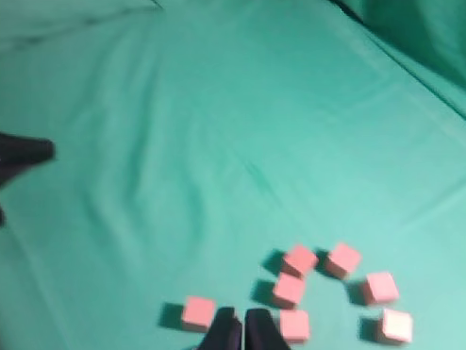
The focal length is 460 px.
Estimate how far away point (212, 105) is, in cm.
75.7
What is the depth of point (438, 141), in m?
0.728
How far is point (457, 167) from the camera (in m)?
0.698
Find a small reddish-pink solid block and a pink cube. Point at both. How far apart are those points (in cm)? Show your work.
Small reddish-pink solid block: at (295, 319), depth ≈ 51.8 cm
Pink cube: at (197, 316), depth ≈ 51.3 cm
Gap in the image plane ≈ 10.9 cm
Depth gap = 51.8 − 51.3 = 0.5 cm
Distance = √(gap in the image plane² + depth gap²) = √(10.9² + 0.5²) = 10.9 cm
